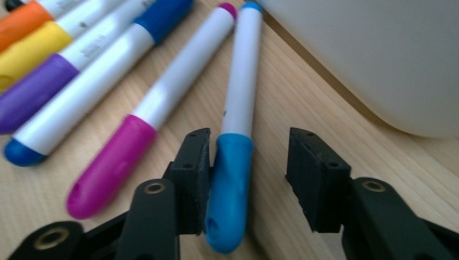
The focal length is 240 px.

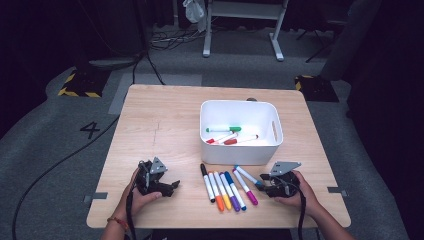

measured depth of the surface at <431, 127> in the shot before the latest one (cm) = 11
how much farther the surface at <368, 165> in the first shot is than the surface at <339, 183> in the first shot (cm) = 5
